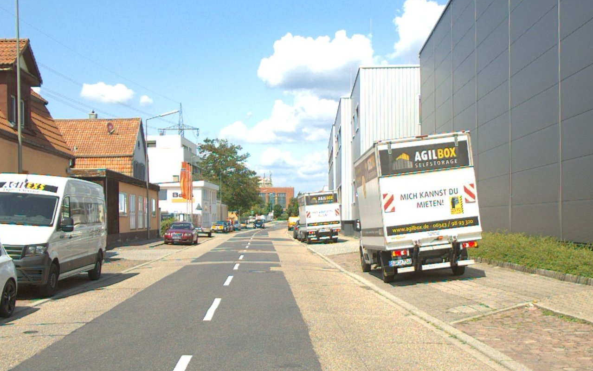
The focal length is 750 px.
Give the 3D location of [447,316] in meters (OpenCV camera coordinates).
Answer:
(2.42, 2.01, 12.01)

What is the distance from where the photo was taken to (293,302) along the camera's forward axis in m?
13.8

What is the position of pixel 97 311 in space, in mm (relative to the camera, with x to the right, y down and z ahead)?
(-3487, 2094, 12964)

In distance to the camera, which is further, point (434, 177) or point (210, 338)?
point (434, 177)

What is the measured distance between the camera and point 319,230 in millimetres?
48573

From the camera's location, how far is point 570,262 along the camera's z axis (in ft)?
54.8

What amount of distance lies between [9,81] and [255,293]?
1379 centimetres

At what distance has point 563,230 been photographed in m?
19.9

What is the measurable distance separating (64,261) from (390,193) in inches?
296

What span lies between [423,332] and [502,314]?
2.18m

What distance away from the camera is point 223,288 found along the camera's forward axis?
53.6 ft

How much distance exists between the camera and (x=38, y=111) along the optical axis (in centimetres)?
3036

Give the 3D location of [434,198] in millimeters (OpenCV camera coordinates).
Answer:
(3177, 298, 17415)

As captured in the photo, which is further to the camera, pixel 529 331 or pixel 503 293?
pixel 503 293

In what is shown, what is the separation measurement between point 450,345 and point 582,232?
10.6 meters

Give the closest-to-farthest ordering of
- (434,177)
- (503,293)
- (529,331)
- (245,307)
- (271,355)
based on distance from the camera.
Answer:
(271,355)
(529,331)
(245,307)
(503,293)
(434,177)

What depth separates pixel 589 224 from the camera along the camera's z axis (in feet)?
59.3

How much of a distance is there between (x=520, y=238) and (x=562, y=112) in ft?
12.6

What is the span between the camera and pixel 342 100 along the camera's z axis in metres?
63.1

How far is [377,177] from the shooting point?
17484mm

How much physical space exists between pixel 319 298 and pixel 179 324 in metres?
4.78

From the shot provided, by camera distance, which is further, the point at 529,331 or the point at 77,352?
the point at 529,331

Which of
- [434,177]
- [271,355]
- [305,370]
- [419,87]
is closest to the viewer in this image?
[305,370]
